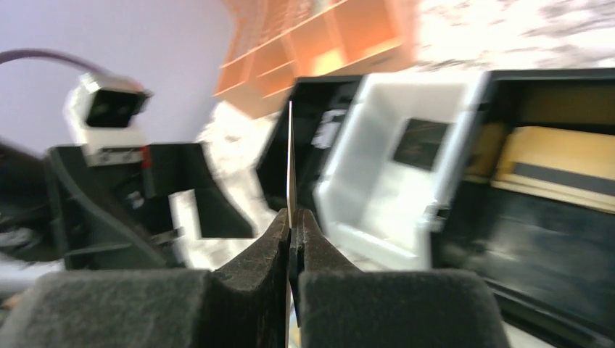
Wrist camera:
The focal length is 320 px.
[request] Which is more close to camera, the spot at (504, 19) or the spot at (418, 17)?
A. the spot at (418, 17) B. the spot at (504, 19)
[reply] B
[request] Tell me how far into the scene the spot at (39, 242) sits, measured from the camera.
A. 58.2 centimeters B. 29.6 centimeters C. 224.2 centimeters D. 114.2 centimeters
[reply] B
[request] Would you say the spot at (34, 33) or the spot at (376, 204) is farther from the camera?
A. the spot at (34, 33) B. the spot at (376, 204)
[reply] A
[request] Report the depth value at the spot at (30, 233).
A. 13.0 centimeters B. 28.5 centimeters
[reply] B
